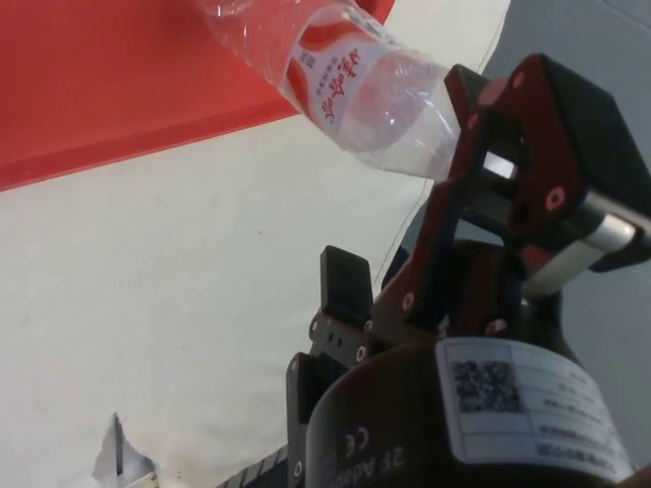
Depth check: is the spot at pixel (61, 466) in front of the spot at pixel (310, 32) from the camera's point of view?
no
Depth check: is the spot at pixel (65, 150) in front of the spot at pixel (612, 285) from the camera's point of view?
yes
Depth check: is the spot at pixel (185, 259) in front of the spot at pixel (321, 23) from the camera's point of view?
no
